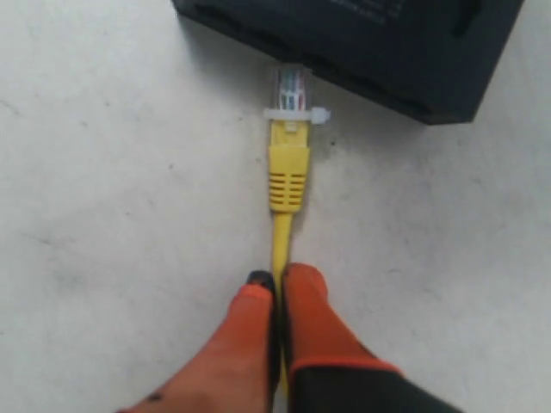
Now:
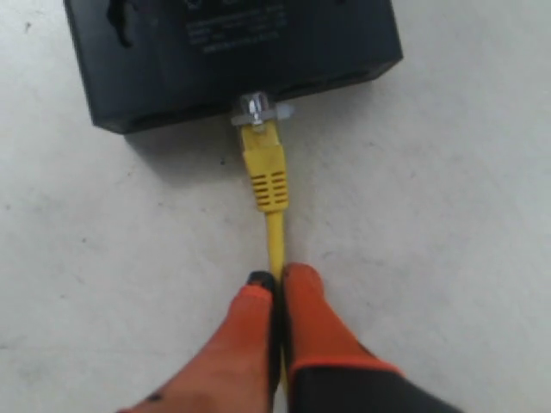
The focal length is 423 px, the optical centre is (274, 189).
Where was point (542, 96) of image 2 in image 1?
out of view
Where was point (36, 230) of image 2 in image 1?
[127, 137]
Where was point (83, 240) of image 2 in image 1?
[170, 165]
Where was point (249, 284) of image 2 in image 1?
on the gripper
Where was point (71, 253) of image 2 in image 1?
[153, 173]
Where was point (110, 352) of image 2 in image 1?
[154, 285]
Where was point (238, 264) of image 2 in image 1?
[309, 245]
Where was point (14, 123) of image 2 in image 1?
[145, 19]
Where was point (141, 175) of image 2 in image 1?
[251, 122]
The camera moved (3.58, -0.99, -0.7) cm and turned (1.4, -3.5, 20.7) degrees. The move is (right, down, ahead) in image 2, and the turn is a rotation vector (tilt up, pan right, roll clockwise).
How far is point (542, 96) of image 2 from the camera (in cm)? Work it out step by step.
In image 1: out of view, so can't triangulate
Estimated depth ≈ 14.2 cm
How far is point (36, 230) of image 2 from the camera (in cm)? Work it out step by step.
In image 1: (127, 137)
Lens distortion: small
Corrected for the turn = (127, 137) rotated by (-1.4, 3.5, -20.7) degrees = (148, 198)
Shift in x = 148 - 36 = 112 px
Pixels from centre = 148 - 274 = -126 px
Depth = (focal length * move right - pixels from centre * move ahead) / shift = (423 * 3.58 - (-126) * (-0.7)) / 112 = (1514.34 - 88.2) / 112 = 1426.14 / 112 = 12.7 cm
